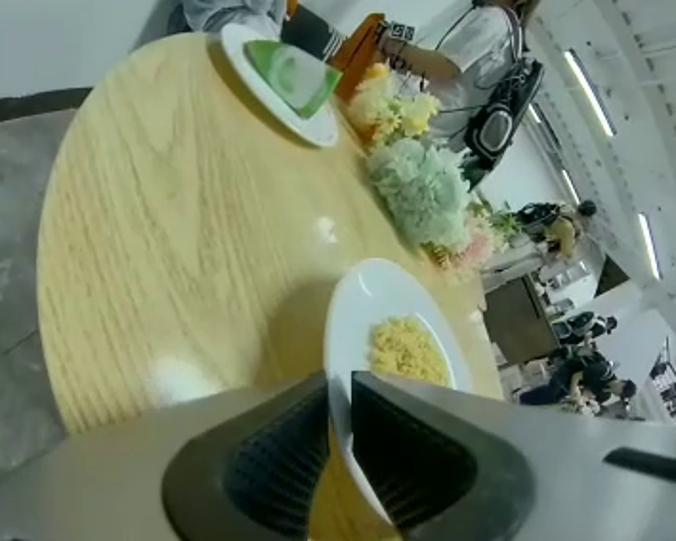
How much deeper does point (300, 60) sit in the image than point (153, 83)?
9.1 centimeters
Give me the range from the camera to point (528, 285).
256.4 centimeters
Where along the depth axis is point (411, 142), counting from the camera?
31.2 centimeters
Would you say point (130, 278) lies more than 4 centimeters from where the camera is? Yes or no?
Yes
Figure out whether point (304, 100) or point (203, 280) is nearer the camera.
Point (203, 280)
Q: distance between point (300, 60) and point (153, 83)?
14.2 centimeters
